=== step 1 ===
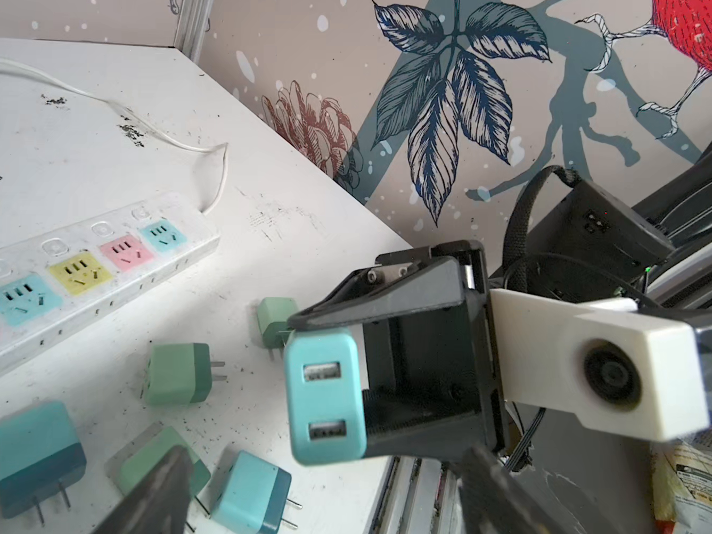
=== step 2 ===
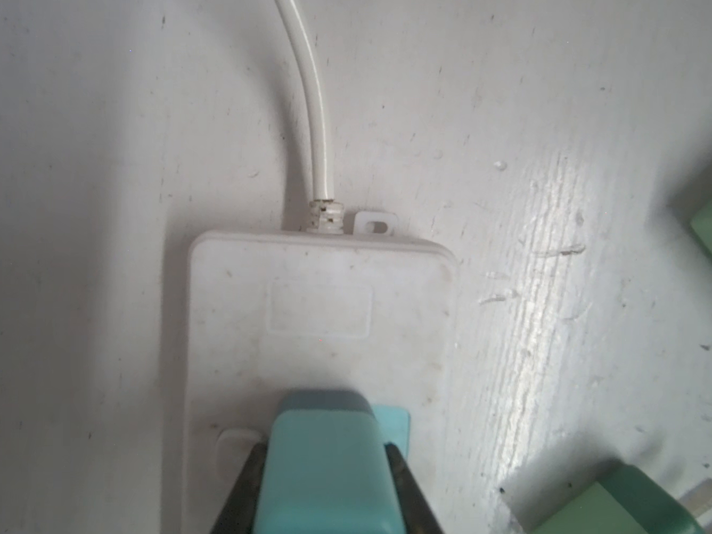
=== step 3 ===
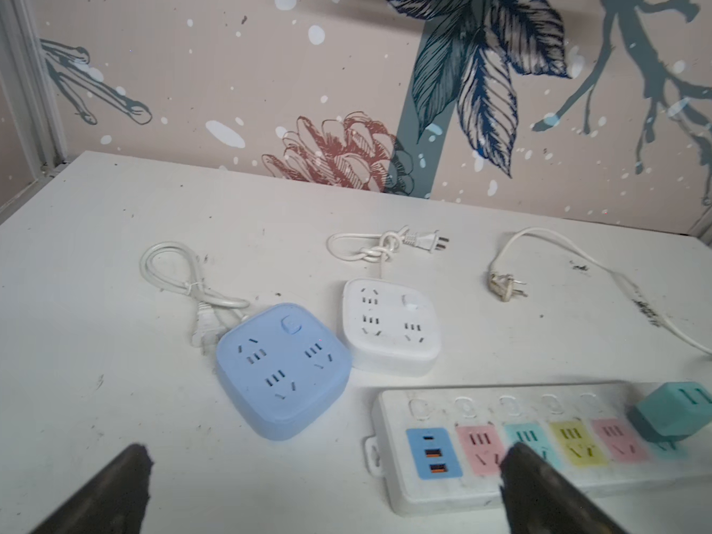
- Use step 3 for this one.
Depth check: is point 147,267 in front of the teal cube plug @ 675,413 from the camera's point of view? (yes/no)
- no
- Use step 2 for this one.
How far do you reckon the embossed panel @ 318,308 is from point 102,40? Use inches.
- approx. 4.6 inches
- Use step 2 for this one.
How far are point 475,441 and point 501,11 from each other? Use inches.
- approx. 5.6 inches
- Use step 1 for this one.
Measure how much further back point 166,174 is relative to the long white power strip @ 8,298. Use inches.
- approx. 8.4 inches
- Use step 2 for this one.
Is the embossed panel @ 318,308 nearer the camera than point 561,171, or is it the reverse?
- the embossed panel @ 318,308
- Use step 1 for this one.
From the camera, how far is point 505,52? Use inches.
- approx. 21.9 inches
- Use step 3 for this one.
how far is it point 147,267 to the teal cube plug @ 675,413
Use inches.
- approx. 19.5 inches
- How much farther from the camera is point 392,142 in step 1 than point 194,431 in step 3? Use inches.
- 16.1 inches
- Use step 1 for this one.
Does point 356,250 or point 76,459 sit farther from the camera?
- point 356,250
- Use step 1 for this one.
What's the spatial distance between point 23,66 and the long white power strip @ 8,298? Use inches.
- approx. 14.3 inches
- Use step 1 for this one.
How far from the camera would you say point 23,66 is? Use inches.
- approx. 16.3 inches
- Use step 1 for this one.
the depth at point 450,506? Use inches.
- approx. 14.5 inches
